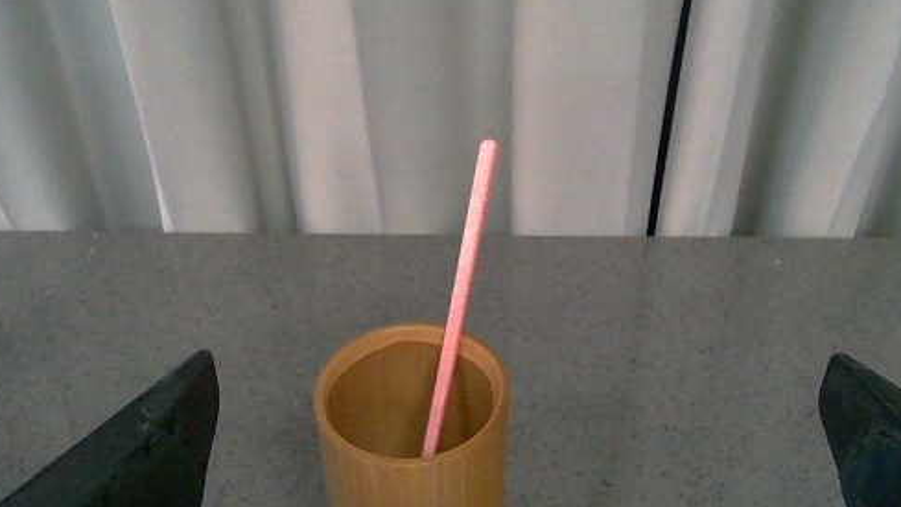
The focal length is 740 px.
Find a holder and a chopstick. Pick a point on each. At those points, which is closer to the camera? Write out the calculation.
Holder: pixel (409, 495), depth ≈ 28.0 cm
Chopstick: pixel (463, 292), depth ≈ 32.3 cm
Comparison: 28.0 < 32.3
Answer: holder
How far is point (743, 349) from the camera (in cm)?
51.6
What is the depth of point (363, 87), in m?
0.576
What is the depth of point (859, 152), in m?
0.594
